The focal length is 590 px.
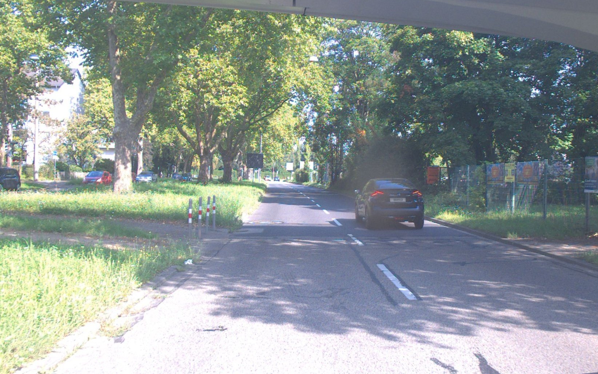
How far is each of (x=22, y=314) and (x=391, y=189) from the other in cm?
1296

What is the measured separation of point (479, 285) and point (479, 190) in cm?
1474

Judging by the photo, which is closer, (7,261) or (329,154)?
(7,261)

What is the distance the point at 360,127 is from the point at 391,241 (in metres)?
32.9

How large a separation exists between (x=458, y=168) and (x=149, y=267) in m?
20.5

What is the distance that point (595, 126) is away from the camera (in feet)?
93.5

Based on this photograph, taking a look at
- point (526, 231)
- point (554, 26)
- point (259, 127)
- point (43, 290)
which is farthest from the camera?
point (259, 127)

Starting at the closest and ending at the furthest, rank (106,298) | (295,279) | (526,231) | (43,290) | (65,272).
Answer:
(43,290), (106,298), (65,272), (295,279), (526,231)

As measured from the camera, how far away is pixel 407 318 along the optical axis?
254 inches

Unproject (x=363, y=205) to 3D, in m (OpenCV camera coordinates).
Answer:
(1.91, 0.53, 17.29)

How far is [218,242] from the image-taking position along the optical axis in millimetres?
13961

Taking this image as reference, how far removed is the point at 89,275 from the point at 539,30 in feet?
33.2

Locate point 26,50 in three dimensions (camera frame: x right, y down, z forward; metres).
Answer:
(-17.66, -8.41, 38.33)

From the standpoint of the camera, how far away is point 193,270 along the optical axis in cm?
969

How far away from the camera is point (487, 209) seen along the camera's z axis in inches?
867

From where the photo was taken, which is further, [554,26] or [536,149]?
[536,149]

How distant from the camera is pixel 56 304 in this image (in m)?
5.90

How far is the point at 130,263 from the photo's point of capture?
8646 mm

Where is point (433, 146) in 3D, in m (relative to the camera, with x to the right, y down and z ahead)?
(6.33, -1.82, 27.42)

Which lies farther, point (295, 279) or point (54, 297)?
point (295, 279)

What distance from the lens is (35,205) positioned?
64.0ft

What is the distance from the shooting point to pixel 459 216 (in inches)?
749

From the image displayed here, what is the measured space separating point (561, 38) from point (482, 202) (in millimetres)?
10499
